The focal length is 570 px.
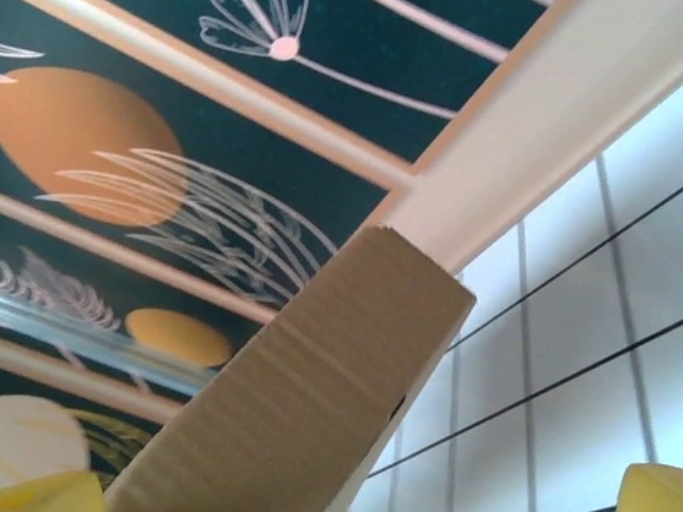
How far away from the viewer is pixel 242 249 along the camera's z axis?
74.4 centimetres

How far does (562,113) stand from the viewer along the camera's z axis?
51.1 cm

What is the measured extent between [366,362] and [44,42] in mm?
521

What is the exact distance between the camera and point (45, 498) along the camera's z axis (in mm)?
78

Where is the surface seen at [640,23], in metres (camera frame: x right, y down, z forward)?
(0.229, -0.178, 0.443)

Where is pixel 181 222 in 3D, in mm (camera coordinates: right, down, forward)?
(-201, -42, 725)

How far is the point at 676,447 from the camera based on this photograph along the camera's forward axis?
31.1 cm

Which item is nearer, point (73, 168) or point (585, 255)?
point (585, 255)

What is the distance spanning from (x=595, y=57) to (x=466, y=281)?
25.2cm

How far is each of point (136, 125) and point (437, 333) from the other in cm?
50.2

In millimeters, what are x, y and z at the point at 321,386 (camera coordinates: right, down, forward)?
(-7, 45, 193)

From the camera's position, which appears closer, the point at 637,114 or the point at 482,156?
the point at 637,114

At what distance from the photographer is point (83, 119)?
623mm

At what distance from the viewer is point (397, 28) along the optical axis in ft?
1.591

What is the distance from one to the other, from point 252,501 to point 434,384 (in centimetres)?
44.0

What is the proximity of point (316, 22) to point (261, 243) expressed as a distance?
308 millimetres

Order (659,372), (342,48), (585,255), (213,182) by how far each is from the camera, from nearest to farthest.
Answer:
(659,372)
(585,255)
(342,48)
(213,182)

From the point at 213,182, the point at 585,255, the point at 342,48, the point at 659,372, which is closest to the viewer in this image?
the point at 659,372

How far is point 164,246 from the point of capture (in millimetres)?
771

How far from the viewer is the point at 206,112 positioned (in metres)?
0.587

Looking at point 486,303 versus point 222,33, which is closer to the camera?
point 222,33

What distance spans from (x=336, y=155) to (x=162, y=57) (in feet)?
0.622

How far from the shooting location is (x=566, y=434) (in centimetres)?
39.0
